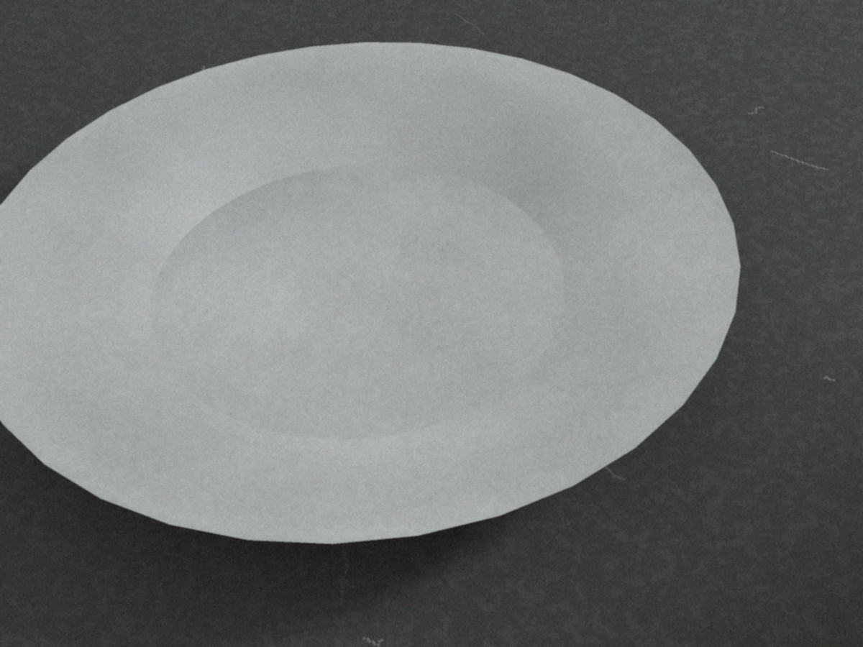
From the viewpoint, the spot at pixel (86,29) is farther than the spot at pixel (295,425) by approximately 13.0 centimetres.
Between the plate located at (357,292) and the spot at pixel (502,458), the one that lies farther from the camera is the plate located at (357,292).
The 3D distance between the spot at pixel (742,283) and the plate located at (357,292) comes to 8.8 centimetres.
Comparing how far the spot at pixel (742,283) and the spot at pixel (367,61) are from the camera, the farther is the spot at pixel (367,61).
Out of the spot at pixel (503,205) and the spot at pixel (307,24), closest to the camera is the spot at pixel (503,205).
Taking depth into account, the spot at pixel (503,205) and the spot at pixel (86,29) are 16.0 centimetres apart.
